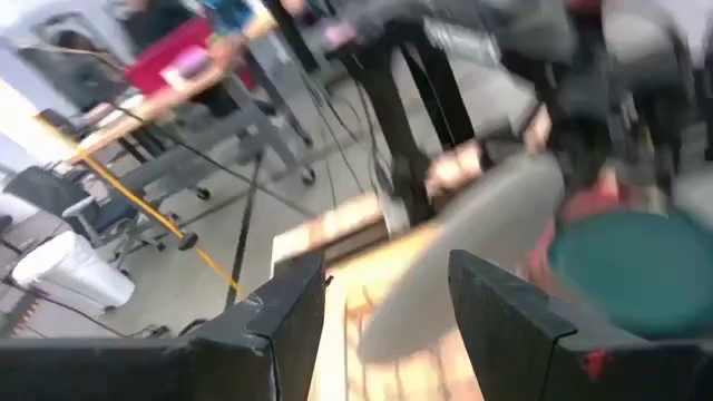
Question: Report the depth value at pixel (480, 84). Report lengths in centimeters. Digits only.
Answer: 265.4

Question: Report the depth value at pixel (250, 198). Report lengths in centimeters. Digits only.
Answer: 291.7

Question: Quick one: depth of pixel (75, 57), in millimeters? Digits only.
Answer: 3348

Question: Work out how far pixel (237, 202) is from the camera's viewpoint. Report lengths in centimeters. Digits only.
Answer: 296.2

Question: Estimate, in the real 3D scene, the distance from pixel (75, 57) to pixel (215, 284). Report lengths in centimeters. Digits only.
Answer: 276.9

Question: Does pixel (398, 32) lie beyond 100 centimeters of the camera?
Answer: No.

